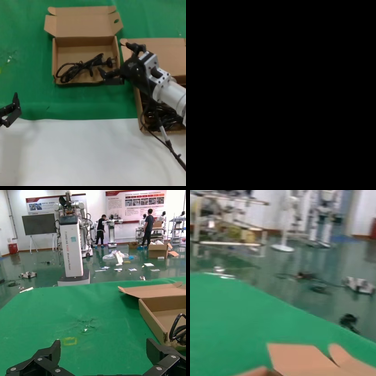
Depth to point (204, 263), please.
~408 cm.

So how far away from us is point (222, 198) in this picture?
~442 cm.

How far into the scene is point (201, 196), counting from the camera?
~427 cm.

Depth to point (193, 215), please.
~514 cm.

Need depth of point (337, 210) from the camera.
~637 cm.

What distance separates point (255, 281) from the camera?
~368 cm.

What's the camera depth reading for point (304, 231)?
~610 cm.

